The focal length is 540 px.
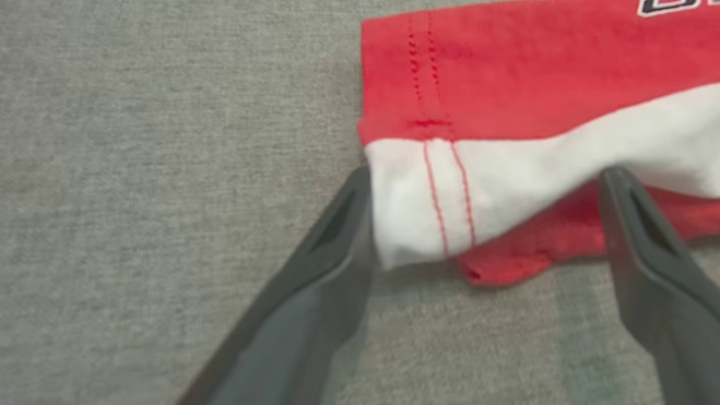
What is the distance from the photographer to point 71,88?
138mm

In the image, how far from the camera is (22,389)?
9.9 centimetres

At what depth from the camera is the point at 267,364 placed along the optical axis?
7.2cm

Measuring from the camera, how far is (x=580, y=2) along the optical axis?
121 millimetres

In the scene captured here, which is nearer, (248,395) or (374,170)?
(248,395)

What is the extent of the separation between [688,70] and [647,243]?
5.9cm

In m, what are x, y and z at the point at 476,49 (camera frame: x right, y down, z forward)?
(0.028, -0.037, 0.125)

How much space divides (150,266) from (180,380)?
23 millimetres

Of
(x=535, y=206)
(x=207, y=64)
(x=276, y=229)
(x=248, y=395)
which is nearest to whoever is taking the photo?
(x=248, y=395)

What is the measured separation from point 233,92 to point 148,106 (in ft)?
0.063

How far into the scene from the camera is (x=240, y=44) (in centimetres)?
15.2

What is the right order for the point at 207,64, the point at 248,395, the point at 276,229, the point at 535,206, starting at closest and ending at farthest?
the point at 248,395 → the point at 535,206 → the point at 276,229 → the point at 207,64

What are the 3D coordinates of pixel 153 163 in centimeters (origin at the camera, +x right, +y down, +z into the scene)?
(-4.4, -0.9, 12.6)

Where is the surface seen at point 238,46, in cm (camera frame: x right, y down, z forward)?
(-3.2, -4.3, 15.1)

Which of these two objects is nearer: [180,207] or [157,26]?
[180,207]

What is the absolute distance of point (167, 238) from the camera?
115mm

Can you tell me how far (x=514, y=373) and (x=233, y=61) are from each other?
0.105 meters

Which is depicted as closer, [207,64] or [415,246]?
[415,246]

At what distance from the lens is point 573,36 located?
0.389 feet

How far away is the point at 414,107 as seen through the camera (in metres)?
0.118

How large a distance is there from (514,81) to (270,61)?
0.067 m

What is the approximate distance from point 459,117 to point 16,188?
9.0cm

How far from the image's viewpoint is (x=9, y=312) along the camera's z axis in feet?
0.348
